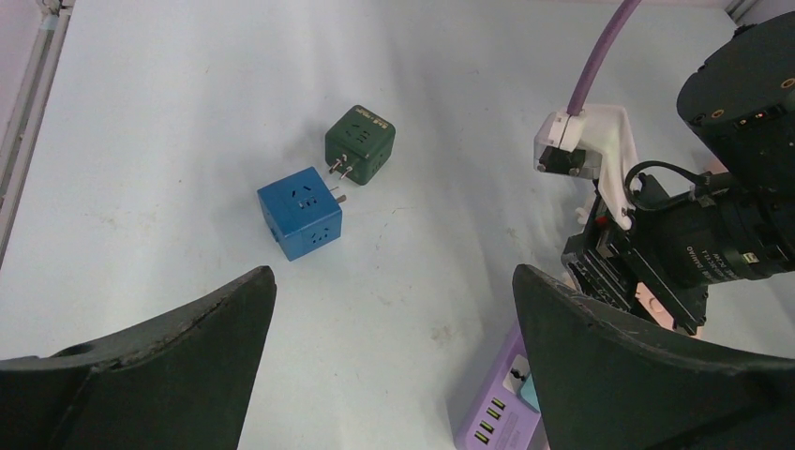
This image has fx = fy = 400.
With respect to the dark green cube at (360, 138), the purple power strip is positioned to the right in the frame.
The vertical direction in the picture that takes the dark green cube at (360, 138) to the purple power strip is down.
